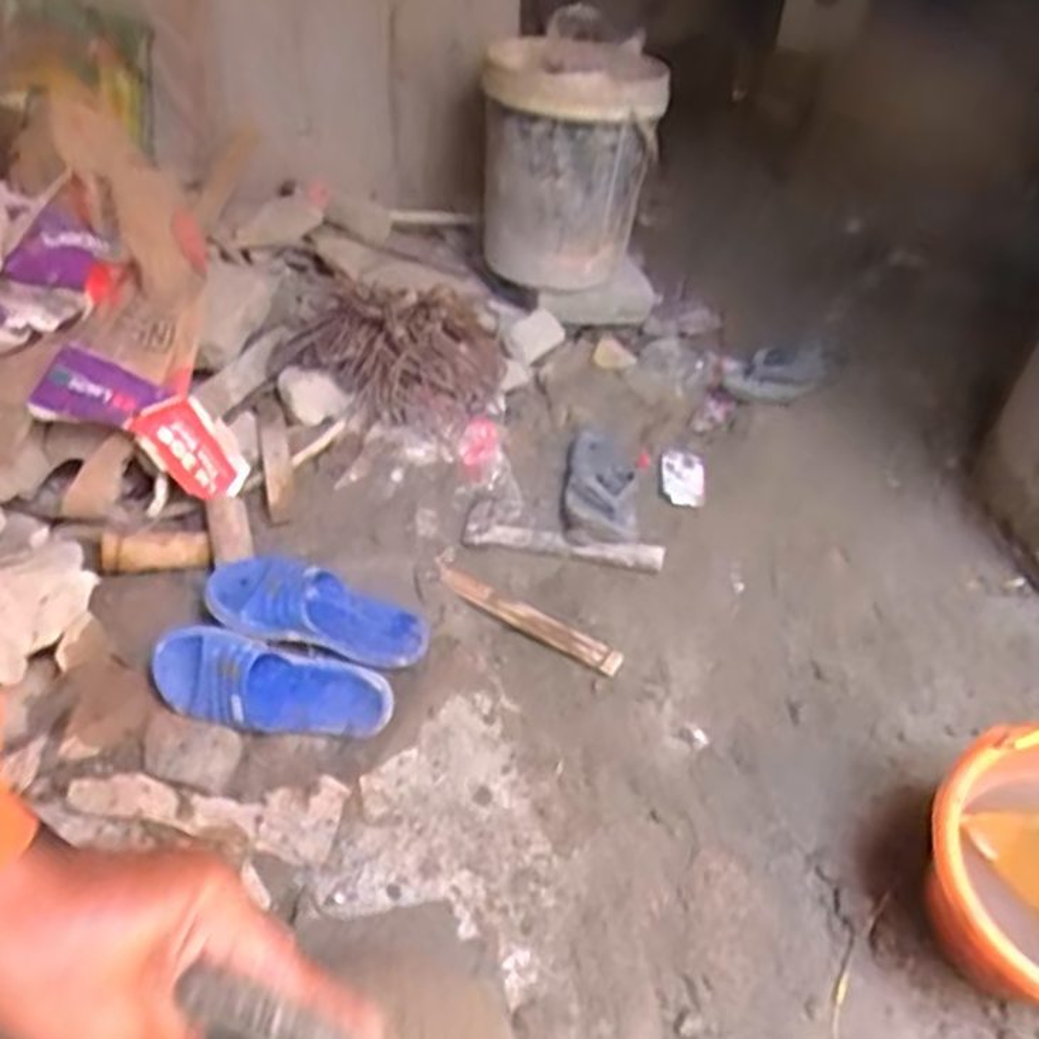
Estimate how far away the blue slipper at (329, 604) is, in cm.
121.1
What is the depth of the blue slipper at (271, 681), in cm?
115.3
